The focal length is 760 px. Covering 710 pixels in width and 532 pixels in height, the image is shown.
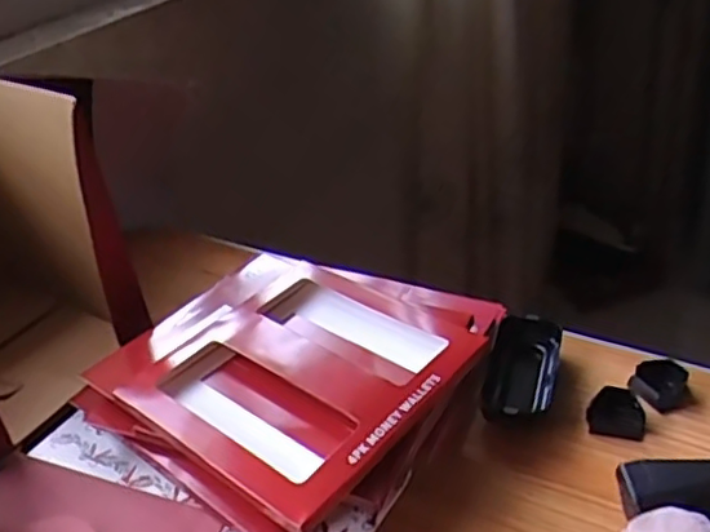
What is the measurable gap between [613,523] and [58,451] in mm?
400

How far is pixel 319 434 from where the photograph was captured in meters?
0.527

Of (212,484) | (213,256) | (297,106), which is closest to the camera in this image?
(212,484)

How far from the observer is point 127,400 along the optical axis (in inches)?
20.56

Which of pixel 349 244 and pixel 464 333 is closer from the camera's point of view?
pixel 464 333

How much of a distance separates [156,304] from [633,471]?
1.632 ft

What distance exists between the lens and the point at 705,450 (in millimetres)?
530

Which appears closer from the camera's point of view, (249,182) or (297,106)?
(297,106)

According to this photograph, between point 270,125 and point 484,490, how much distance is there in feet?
3.605

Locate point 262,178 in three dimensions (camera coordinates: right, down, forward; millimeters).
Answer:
(-200, -189, 1644)

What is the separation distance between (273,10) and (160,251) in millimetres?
529

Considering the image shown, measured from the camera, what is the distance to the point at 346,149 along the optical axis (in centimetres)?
147.9

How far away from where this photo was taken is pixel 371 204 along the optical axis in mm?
1621

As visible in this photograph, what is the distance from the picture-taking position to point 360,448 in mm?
471

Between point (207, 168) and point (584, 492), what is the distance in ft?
4.205

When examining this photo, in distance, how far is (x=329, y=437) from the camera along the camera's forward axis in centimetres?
52.3

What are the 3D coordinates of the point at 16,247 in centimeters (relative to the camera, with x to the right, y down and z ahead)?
(-33.8, -1.9, 75.7)

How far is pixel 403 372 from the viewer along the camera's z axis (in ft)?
1.792

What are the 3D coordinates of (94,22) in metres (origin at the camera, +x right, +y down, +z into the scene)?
(-0.291, -0.272, 0.849)

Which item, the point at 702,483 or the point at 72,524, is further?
the point at 72,524

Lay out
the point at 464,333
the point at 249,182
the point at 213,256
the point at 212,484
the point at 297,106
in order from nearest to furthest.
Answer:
the point at 212,484
the point at 464,333
the point at 213,256
the point at 297,106
the point at 249,182

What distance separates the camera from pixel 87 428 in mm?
582

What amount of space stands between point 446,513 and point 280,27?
3.072 ft
